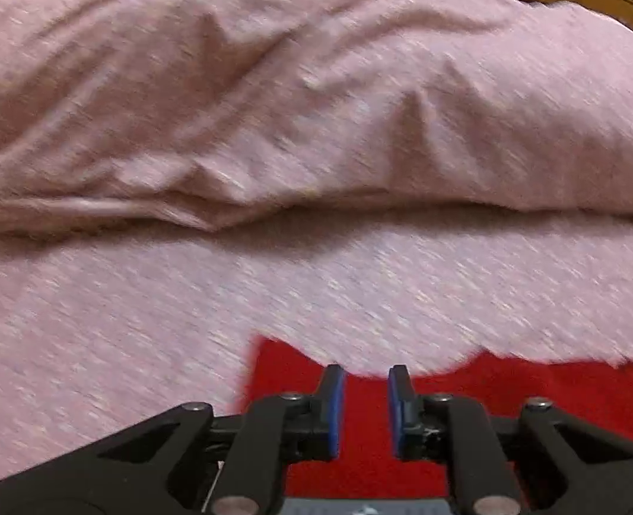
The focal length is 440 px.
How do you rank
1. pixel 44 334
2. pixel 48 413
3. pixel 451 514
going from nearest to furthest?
pixel 451 514, pixel 48 413, pixel 44 334

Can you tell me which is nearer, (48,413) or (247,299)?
(48,413)

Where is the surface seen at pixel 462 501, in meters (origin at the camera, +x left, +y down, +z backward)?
(-0.021, 0.037, -0.059)

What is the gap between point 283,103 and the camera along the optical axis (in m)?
0.369

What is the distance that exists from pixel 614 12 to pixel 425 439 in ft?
7.657

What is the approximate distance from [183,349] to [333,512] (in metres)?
0.275

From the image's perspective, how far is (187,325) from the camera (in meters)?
0.330

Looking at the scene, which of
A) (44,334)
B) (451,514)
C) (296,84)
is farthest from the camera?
(296,84)

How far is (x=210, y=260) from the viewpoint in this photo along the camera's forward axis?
0.381 meters

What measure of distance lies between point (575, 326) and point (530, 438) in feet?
1.030

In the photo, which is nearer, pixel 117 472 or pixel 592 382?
pixel 117 472

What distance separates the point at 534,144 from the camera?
14.82 inches

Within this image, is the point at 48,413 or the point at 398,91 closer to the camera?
the point at 48,413

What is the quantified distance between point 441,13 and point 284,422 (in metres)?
0.437

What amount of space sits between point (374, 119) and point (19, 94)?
0.328m

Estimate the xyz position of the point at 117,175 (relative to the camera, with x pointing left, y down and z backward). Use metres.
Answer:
(0.176, -0.073, -0.365)

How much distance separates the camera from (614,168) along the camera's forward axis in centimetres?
39.8

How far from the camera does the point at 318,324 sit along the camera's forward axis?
335 mm

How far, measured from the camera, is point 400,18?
1.249ft

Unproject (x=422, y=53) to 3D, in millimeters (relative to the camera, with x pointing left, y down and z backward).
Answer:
(-90, -183, -364)

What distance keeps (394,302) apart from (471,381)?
0.305 feet

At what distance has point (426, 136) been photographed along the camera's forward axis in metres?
0.367

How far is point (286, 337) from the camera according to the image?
326mm
